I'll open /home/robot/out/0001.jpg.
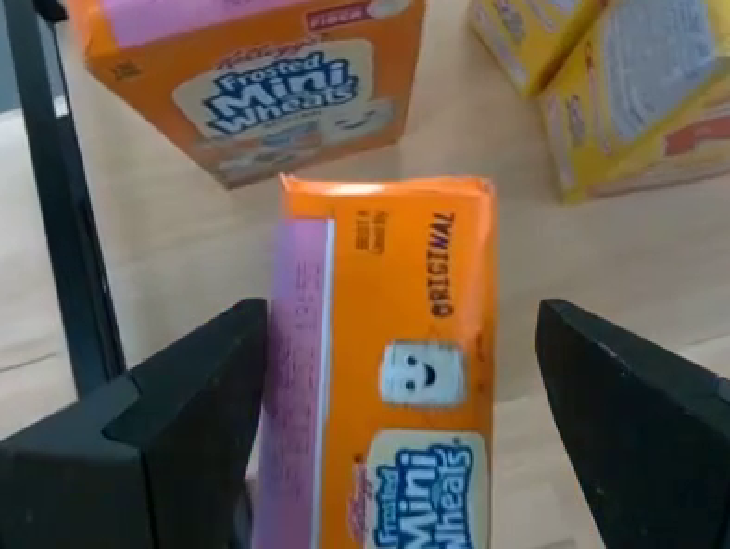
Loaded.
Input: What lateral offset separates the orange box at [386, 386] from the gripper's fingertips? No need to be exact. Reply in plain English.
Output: For the fingers to line up with the orange box at [386, 386], the hand should shift 5 mm left.
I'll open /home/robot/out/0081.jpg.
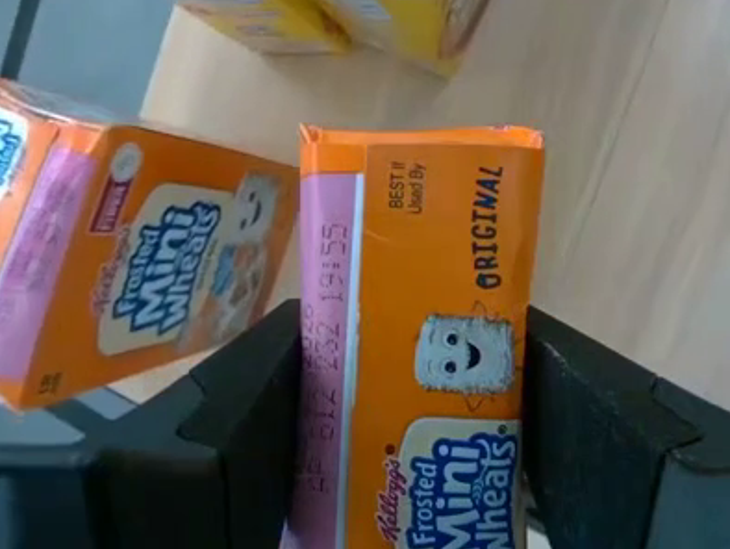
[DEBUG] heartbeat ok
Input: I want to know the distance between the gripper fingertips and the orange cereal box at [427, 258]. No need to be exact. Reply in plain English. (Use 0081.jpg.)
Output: Measured at the fingertips, my distance to the orange cereal box at [427, 258] is 31 mm.
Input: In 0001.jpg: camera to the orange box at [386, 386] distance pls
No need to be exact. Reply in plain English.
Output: Along the camera's viewing axis, the orange box at [386, 386] is 93 mm out.
